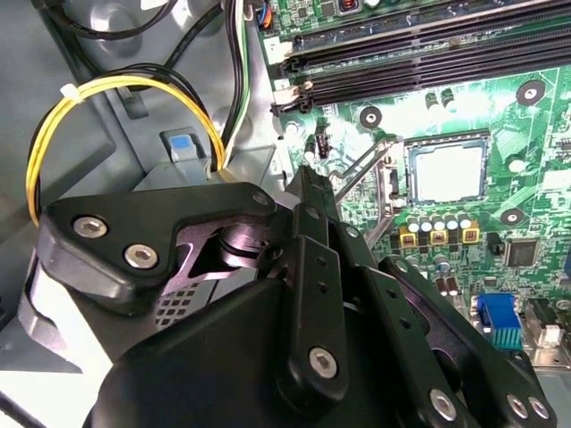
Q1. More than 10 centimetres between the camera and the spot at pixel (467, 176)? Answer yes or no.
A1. Yes

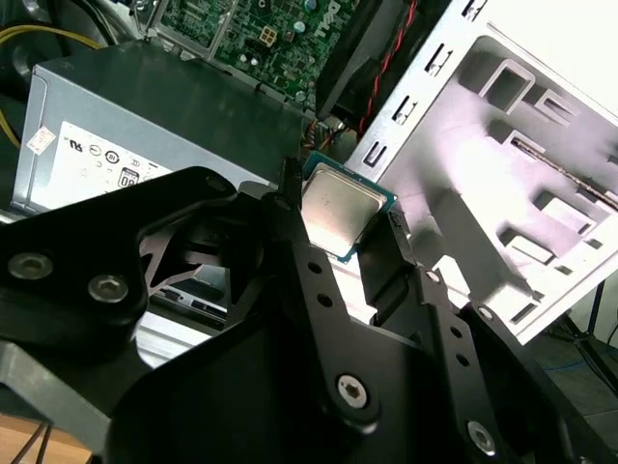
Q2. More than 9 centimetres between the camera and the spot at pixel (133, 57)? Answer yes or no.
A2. Yes

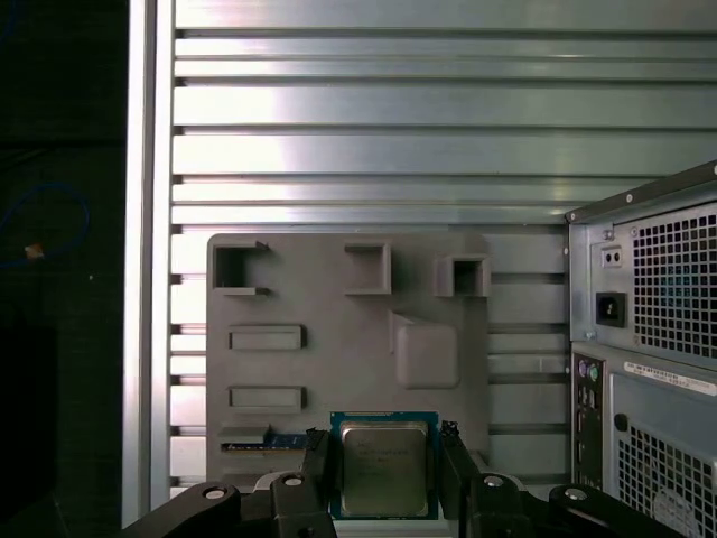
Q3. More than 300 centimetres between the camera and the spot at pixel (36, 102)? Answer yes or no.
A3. No

